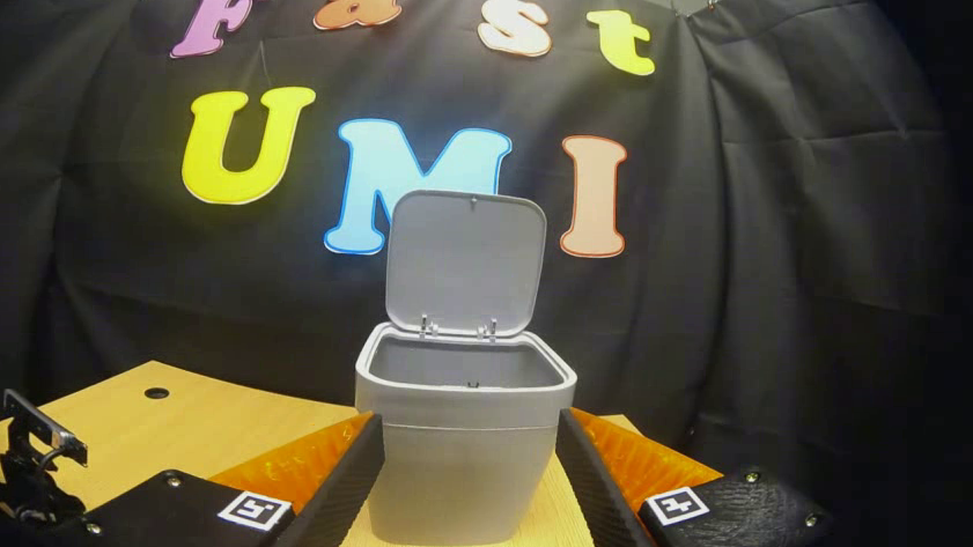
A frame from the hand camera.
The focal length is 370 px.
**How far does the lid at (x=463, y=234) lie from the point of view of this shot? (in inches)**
About 17.4 inches.

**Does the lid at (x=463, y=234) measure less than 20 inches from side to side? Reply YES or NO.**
YES

